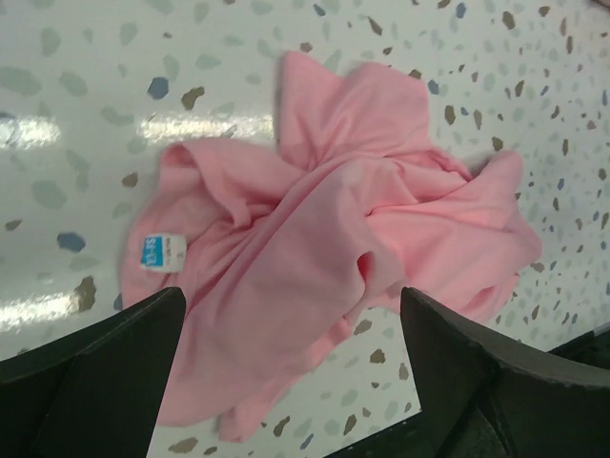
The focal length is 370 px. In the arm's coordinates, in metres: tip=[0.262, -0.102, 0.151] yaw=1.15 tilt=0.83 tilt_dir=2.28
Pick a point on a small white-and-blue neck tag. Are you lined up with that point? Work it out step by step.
Small white-and-blue neck tag: at (155, 253)
Going straight down, the gripper lands at: (226, 252)
Error right in the picture ≈ -0.043 m
Error up in the picture ≈ 0.000 m
Picture right, in the arm's axes = (cos(yaw), sin(yaw)) = (cos(1.15), sin(1.15)) = (0.408, 0.913)
Picture up, in the arm's axes = (-sin(yaw), cos(yaw)) = (-0.913, 0.408)
Move = error right × picture right + error up × picture up = -0.043 × (0.408, 0.913) + 0.000 × (-0.913, 0.408) = (-0.018, -0.039) m
Target = tip + move = (0.262, -0.102) + (-0.018, -0.039) = (0.244, -0.141) m
Distance to move = √((-0.018)² + (-0.039)²) = 0.043 m
Lined up (within 0.02 m)? 0.043 ≥ 0.02, so no
